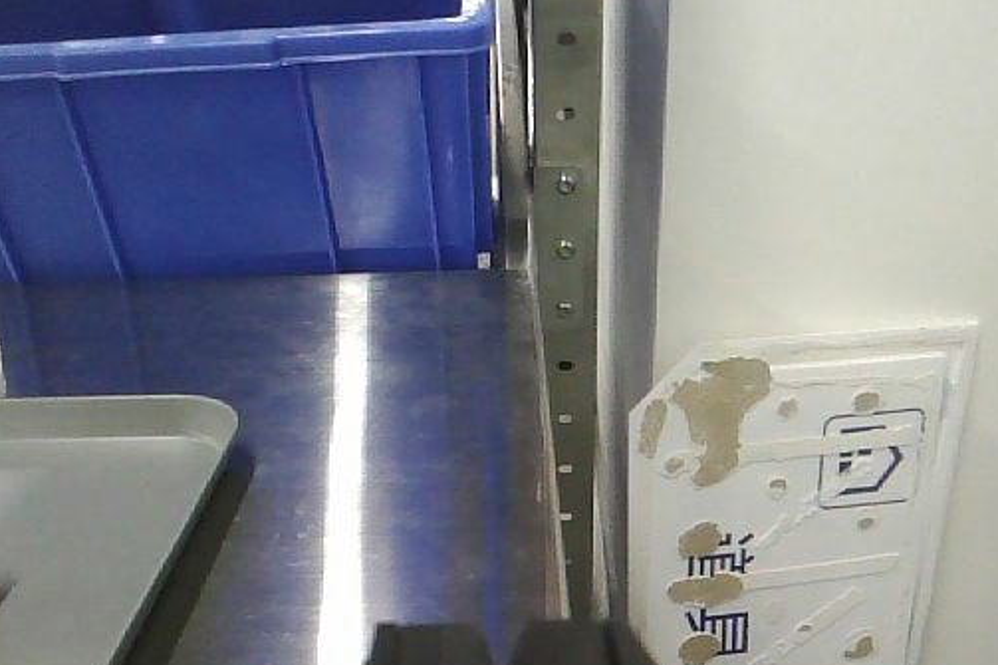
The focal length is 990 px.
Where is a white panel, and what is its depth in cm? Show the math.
Pixel: (798, 574)
Edge pixels: (627, 530), (930, 589)
Span in the image = sqrt((930 - 627)**2 + (589 - 530)**2) = 309 px
Real span ~ 30.1 cm
Depth = focal length * real span / span in the image = 990 * 30.1 / 309 = 96.4 cm
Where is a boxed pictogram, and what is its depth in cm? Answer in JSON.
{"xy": [864, 461], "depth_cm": 87.7}
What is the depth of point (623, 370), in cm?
92.2
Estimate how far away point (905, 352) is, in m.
0.846
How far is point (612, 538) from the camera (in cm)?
93.5
